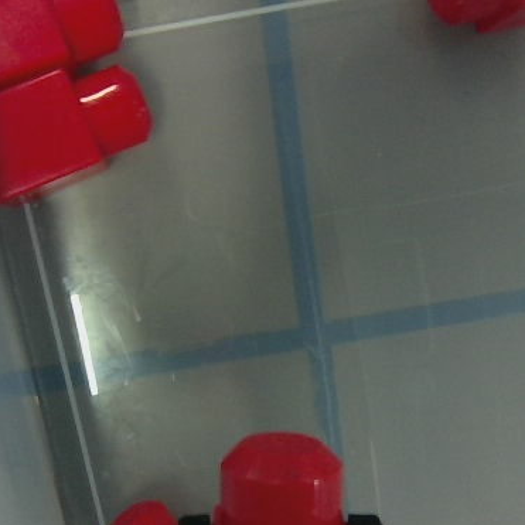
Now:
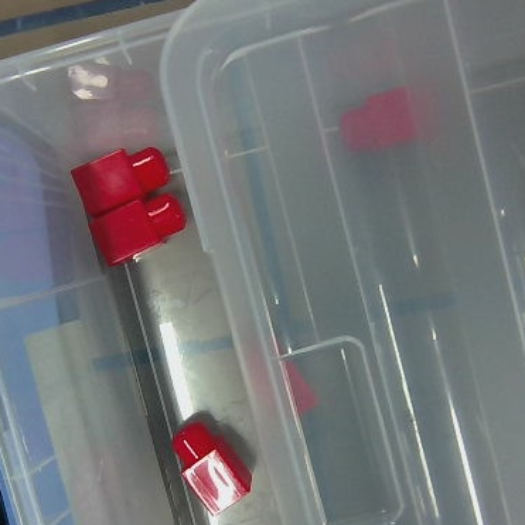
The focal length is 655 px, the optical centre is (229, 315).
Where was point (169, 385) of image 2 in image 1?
[98, 430]
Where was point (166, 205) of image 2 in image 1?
[114, 91]
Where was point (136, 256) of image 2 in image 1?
[47, 189]
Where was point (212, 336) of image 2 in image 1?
[183, 344]
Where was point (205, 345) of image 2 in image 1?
[169, 361]
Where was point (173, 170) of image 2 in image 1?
[132, 30]
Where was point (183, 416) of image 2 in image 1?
[122, 485]
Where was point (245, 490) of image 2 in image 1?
out of view
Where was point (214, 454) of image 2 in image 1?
out of view
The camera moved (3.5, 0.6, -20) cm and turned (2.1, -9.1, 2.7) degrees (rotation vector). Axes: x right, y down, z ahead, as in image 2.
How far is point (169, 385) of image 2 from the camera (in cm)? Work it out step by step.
In image 1: (98, 430)
Lens distortion: small
With the camera's turn undone = (98, 430) rotated by (-2.1, 9.1, -2.7) degrees = (209, 456)
Shift in y = 456 - 385 = 71 px
Pixels from centre = 456 - 315 = 141 px
Depth = (focal length · move down - pixels from centre · move ahead) / shift = (655 · 0.6 - 141 · (-20)) / 71 = (393 - (-2820)) / 71 = 3213 / 71 = 45.3 cm
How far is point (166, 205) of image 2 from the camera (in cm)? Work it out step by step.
In image 1: (114, 91)
Lens distortion: small
With the camera's turn undone = (114, 91) rotated by (-2.1, 9.1, -2.7) degrees = (210, 124)
Shift in y = 124 - 205 = -81 px
Pixels from centre = 124 - 315 = -191 px
Depth = (focal length · move down - pixels from centre · move ahead) / shift = (655 · 0.6 - (-191) · (-20)) / (-81) = (393 - 3820) / (-81) = -3427 / (-81) = 42.3 cm
